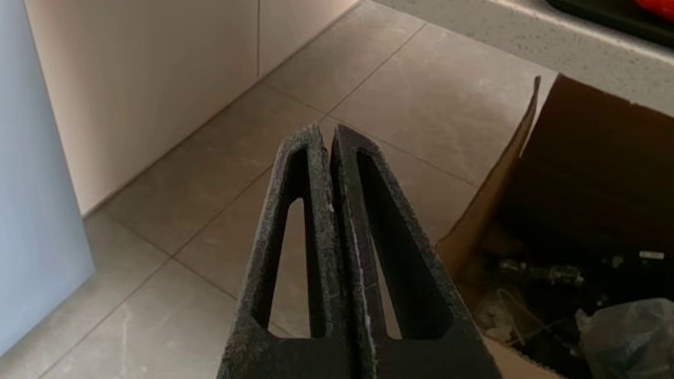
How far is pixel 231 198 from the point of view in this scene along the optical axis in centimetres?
144.9

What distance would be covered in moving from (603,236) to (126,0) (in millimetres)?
1018

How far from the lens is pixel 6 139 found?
878 millimetres

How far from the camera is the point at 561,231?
135.9 cm

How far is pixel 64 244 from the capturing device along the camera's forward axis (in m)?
1.097

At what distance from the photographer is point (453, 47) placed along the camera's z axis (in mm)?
1935

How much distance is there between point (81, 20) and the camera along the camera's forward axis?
1009 mm

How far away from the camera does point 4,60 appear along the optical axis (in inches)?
32.13

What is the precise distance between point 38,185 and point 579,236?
103.4 centimetres

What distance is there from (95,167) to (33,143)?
11.34 inches

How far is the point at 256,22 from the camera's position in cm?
148.7

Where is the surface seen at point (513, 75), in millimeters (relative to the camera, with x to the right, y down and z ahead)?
(503, -332, 1881)

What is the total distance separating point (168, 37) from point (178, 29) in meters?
0.028

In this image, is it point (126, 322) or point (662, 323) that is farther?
point (126, 322)

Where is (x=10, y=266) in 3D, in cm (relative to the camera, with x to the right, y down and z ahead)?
(-53.6, 12.7, 100.4)

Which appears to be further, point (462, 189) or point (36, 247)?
point (462, 189)

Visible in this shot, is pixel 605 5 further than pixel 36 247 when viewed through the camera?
No
